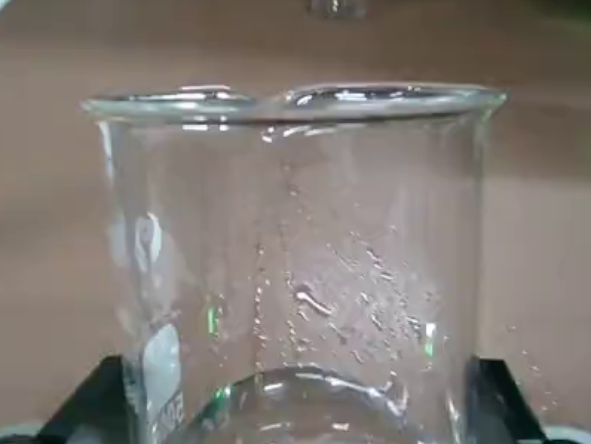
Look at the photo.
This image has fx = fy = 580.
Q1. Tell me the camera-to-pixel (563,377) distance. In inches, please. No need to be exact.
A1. That's 16 in.

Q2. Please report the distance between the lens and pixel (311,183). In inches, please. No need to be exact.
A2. Estimated at 9 in.

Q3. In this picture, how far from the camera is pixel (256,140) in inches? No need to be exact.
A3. It's about 8 in away.

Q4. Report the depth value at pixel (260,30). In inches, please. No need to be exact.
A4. About 32 in.

